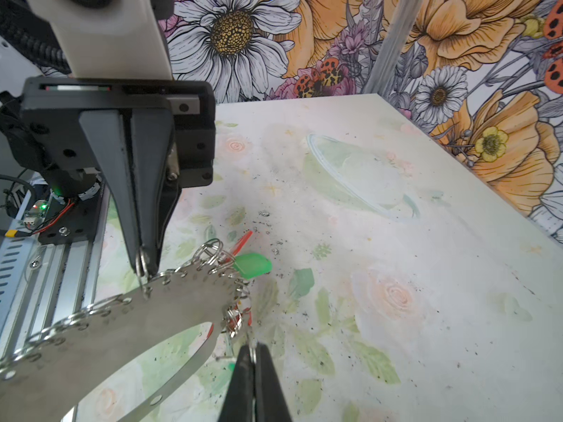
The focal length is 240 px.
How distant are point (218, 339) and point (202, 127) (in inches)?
8.54

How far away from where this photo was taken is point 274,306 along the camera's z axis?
29.6 cm

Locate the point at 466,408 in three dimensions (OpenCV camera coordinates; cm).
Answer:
(19.2, 19.4, 26.4)

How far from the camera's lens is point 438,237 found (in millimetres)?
418

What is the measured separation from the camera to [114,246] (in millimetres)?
311

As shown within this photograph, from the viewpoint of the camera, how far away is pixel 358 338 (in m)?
0.29

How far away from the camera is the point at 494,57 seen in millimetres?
540

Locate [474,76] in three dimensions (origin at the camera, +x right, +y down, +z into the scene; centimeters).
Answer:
(40.4, -26.7, 57.5)

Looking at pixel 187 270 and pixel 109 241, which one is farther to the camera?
pixel 109 241

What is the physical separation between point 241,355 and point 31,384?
8.4 cm

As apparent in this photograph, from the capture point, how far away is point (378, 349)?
285 millimetres

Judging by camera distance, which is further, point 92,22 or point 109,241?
point 109,241

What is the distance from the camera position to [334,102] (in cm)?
69.0

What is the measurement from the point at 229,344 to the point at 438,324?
0.864 feet

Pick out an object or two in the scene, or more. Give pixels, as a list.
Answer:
- keyring (127, 329)

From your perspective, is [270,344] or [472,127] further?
[472,127]

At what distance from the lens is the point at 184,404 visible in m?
0.22

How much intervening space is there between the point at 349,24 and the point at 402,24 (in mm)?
146
